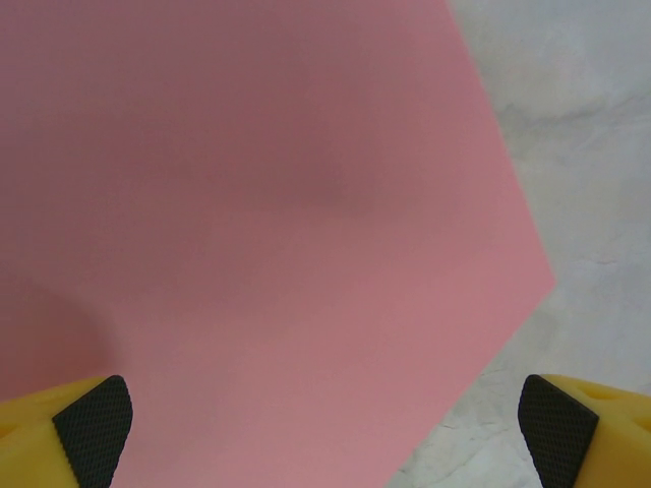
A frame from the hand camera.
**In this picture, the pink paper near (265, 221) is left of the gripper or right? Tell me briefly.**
Left, I think.

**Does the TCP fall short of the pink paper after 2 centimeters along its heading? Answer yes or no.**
yes

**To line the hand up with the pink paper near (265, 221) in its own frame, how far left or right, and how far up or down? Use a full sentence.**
It's 1.6 centimeters left and 2.9 centimeters up in the gripper's frame.

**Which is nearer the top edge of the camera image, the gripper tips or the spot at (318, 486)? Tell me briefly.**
The gripper tips are nearer the top of the camera image than the spot at (318, 486).

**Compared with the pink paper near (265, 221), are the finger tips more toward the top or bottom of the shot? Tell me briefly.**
The finger tips are closer to the bottom edge than the pink paper near (265, 221).

